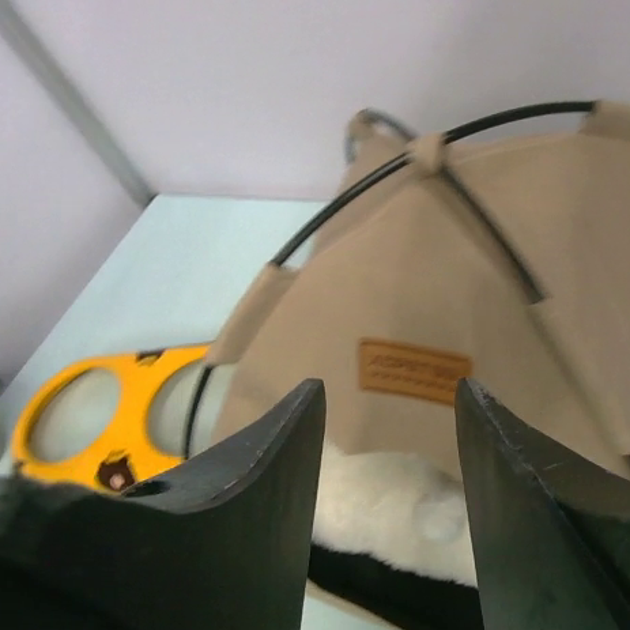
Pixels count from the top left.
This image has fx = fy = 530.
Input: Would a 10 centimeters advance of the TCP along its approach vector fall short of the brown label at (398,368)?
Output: no
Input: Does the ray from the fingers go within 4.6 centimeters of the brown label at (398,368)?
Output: no
